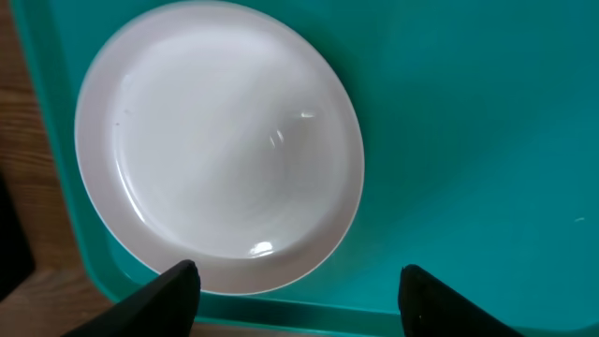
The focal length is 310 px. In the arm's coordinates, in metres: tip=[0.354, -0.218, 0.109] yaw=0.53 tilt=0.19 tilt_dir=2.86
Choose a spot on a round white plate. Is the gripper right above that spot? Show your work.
Round white plate: at (220, 144)
Where the gripper would land: (321, 172)
Error right in the image ≈ -0.066 m
Error up in the image ≈ 0.016 m
Image right, in the arm's axes = (cos(yaw), sin(yaw)) = (cos(0.53), sin(0.53)) = (0.863, 0.506)
Image up, in the arm's axes = (-sin(yaw), cos(yaw)) = (-0.506, 0.863)
Move = error right * image right + error up * image up = -0.066 * (0.863, 0.506) + 0.016 * (-0.506, 0.863) = (-0.065, -0.020) m
New position = tip + move = (0.354, -0.218) + (-0.065, -0.020) = (0.289, -0.238) m
Distance to move = sqrt((-0.065)^2 + (-0.020)^2) = 0.068 m
Lined up (within 0.02 m)? 0.068 >= 0.02, so no
